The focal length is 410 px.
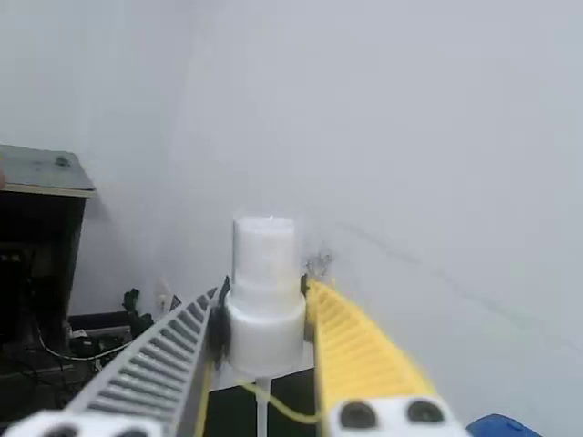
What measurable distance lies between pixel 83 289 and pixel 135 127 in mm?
811

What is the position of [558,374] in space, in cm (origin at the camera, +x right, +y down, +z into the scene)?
(44.6, 25.8, 66.4)

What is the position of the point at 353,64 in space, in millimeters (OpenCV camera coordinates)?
(181, -371, 1031)

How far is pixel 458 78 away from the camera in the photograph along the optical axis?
825mm

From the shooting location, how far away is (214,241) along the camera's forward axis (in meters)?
1.454

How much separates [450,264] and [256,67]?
0.874m

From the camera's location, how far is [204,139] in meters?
1.552

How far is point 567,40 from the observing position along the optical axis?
0.685 m

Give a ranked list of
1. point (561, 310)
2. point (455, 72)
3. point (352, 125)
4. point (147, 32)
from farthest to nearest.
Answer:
point (147, 32)
point (352, 125)
point (455, 72)
point (561, 310)

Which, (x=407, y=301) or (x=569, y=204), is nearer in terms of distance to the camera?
(x=569, y=204)

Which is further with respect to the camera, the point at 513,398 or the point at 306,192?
the point at 306,192

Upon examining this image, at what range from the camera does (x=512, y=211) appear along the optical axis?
2.411 ft

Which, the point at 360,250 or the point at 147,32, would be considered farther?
the point at 147,32

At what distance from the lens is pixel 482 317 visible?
0.763 m

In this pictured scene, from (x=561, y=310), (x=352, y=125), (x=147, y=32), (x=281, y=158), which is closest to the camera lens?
(x=561, y=310)

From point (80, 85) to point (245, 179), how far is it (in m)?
0.984

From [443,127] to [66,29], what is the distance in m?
1.622

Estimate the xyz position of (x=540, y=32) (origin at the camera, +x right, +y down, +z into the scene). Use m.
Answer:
(0.450, -0.314, 0.718)

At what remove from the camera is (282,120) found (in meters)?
1.218

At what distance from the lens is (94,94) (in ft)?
5.944

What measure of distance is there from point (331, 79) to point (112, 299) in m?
1.534

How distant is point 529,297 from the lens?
2.315 feet

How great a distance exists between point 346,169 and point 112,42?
4.273 feet
